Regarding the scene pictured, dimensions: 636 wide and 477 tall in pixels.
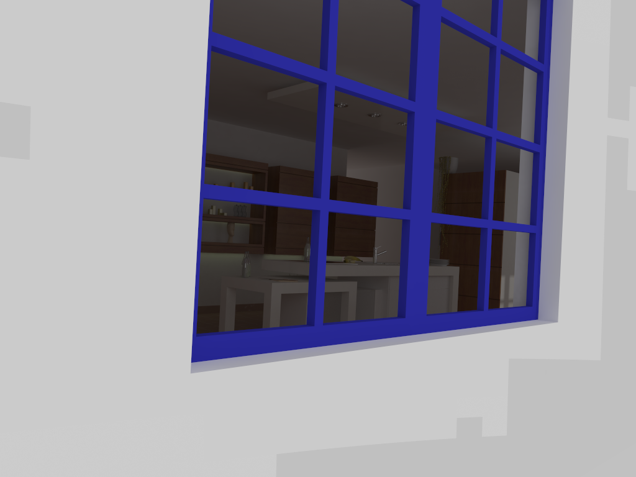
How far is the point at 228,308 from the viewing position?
4923 mm

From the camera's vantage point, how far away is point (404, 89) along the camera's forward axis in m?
5.27

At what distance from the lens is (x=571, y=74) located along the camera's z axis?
2.28 metres

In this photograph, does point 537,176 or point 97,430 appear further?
point 537,176

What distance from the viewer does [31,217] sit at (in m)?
0.90

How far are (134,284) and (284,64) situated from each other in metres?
0.66

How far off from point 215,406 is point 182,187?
1.51ft

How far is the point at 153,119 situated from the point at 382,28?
314cm

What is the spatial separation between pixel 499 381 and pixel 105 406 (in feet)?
4.66

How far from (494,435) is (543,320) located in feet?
1.98

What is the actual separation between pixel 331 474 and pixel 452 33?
3.31 meters

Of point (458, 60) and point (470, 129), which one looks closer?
point (470, 129)

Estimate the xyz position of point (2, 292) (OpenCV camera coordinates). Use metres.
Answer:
(-0.50, 0.09, 0.88)

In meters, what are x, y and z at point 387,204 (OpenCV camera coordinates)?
(1.31, -0.65, 10.36)

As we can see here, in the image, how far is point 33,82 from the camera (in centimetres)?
90

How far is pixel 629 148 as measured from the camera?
9.10 feet

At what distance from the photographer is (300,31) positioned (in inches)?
156

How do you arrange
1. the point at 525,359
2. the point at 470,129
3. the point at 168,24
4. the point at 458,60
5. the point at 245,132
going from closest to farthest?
the point at 168,24 → the point at 470,129 → the point at 525,359 → the point at 458,60 → the point at 245,132

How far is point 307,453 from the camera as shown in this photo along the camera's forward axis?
1336 mm

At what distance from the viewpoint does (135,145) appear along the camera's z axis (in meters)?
1.02

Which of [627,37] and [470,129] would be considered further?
[627,37]

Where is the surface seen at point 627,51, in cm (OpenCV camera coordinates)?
(153, -92, 271)

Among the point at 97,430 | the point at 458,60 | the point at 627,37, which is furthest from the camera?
the point at 458,60
